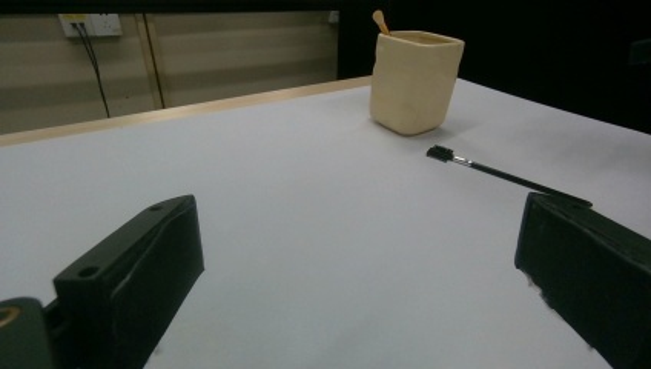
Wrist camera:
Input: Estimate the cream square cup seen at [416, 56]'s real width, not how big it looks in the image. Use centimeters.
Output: Best guess: 10.0 centimeters.
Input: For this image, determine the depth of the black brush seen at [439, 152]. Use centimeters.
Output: Somewhere near 38.0 centimeters.
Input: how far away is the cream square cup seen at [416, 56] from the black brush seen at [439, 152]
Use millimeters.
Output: I'd say 110 millimeters.
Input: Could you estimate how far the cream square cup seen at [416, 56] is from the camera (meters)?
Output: Looks like 0.365 meters.
